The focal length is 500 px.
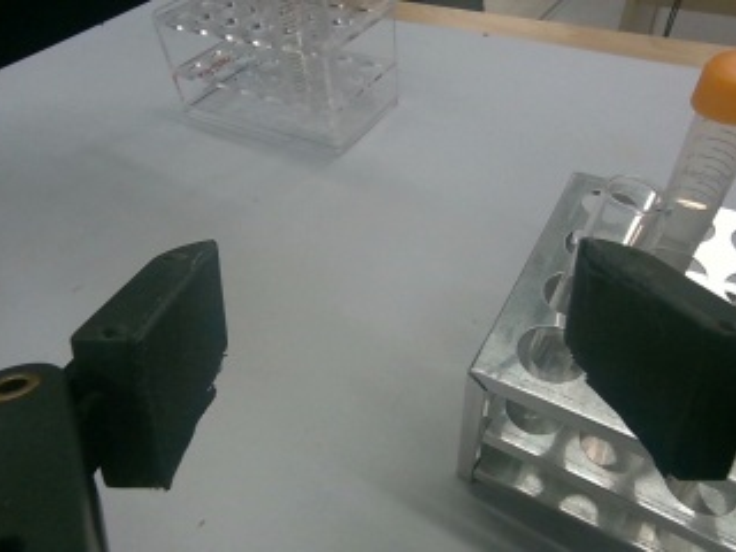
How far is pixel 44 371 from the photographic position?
6.9 centimetres

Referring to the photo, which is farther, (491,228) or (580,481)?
(491,228)

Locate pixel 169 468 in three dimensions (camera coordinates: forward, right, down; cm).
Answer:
(7.6, -3.0, 2.9)

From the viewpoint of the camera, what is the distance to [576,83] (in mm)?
384

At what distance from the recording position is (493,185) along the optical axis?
0.307 metres

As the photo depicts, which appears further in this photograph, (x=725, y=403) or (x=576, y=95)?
(x=576, y=95)

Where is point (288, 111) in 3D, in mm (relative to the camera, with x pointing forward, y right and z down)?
(346, -55, -114)

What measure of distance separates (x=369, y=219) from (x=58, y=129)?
278 mm

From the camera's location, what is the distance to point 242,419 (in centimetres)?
21.1

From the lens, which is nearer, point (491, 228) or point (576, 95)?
point (491, 228)

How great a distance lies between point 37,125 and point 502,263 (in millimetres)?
383

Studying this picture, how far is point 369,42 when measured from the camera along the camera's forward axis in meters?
0.355

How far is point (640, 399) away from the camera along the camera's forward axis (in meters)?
0.083

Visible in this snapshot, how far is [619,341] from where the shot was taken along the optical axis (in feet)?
0.284

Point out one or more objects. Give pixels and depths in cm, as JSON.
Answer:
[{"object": "metal perforated rack", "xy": [610, 458], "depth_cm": 14.5}]

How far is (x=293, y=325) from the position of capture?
0.244 metres

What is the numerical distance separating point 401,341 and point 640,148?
8.45 inches

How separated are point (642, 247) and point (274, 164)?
24.3cm
